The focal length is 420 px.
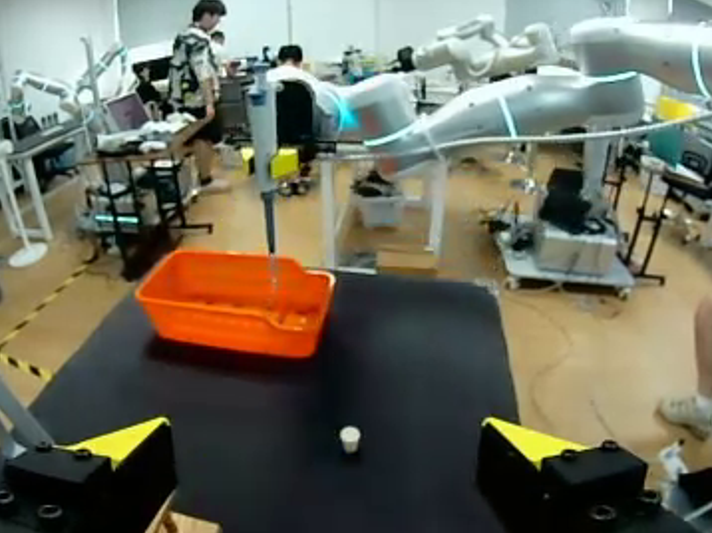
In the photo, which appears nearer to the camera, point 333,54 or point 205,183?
point 205,183

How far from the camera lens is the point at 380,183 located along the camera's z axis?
8.716 feet

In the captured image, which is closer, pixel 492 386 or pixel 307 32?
pixel 492 386

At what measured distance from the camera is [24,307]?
1.894 metres

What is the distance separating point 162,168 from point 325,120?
249.0 centimetres

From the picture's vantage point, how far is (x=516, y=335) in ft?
5.961

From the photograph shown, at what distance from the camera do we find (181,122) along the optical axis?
220.5 centimetres

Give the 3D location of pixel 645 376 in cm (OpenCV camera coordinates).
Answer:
(132.0, 48.7, 154.0)

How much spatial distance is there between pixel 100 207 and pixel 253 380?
2664 mm

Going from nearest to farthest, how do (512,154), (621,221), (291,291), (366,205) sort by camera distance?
(291,291)
(366,205)
(621,221)
(512,154)

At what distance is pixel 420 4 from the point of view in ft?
14.138

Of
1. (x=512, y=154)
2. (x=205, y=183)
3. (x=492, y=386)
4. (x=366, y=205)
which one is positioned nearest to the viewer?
(x=492, y=386)

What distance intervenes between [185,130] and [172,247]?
0.773 metres

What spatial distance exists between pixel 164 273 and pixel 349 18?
475.6 centimetres

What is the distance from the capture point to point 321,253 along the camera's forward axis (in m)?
2.421

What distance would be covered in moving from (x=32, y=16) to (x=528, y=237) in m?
5.736

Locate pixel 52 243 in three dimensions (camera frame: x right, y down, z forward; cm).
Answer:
(-225.7, -18.1, 256.9)

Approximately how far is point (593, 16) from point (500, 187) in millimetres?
3112

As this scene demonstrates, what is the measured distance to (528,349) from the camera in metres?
1.736

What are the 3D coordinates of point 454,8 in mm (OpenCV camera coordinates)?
(1232, -3071, 4292)

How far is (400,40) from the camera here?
4.567 metres

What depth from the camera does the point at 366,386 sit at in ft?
1.855

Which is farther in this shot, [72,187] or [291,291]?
[72,187]
